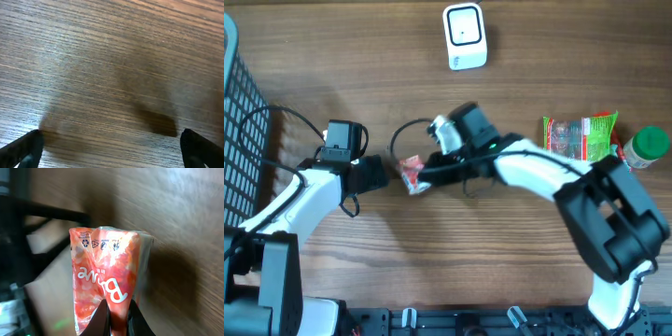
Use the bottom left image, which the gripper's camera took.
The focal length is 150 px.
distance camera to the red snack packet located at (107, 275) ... 8.3 centimeters
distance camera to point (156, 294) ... 11.5 centimeters
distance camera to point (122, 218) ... 13.5 centimeters
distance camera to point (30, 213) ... 11.9 centimeters
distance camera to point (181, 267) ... 9.9 centimeters
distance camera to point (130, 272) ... 7.9 centimeters
